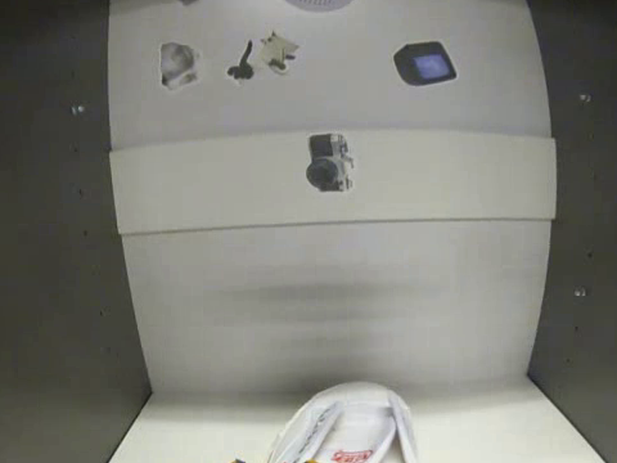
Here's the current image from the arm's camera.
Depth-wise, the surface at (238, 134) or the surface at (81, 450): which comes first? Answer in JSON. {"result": "surface at (81, 450)"}
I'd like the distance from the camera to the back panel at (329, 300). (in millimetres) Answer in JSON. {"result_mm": 305}
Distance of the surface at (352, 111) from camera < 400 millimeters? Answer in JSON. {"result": true}
